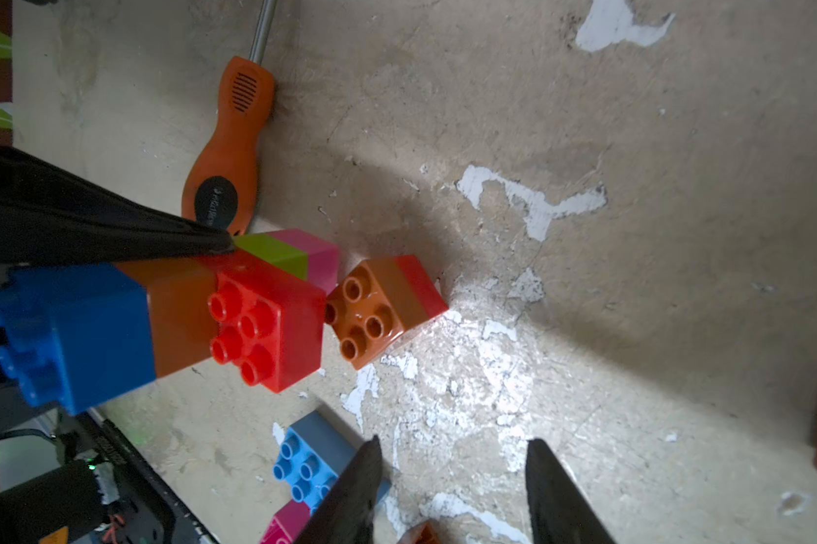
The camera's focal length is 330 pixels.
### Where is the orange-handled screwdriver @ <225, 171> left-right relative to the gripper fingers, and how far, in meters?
Left: 0.125 m

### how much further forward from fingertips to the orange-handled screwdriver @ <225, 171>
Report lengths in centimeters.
~12.1 cm

